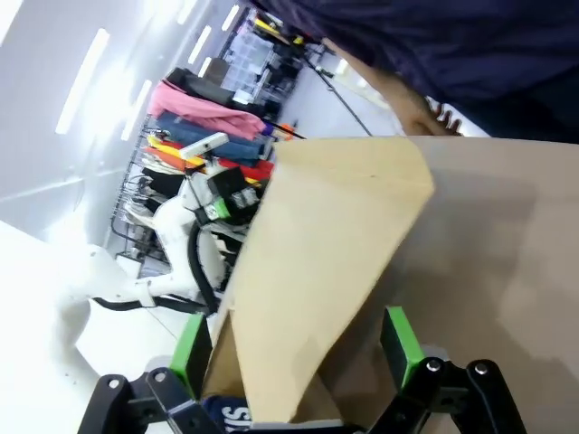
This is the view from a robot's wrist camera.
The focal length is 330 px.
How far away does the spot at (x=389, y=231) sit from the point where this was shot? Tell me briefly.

The depth at the spot at (x=389, y=231) is 14.0 centimetres.

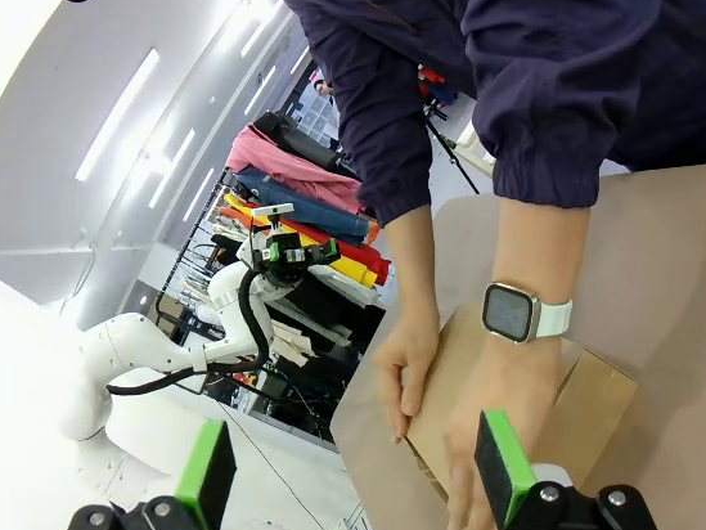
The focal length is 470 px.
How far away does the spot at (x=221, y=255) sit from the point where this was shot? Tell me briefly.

The depth at the spot at (x=221, y=255) is 203.8 centimetres.

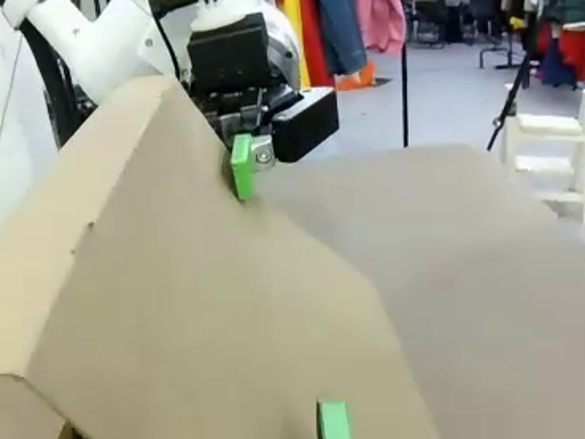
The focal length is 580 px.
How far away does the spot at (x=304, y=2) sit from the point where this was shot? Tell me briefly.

The depth at the spot at (x=304, y=2) is 161.8 centimetres.

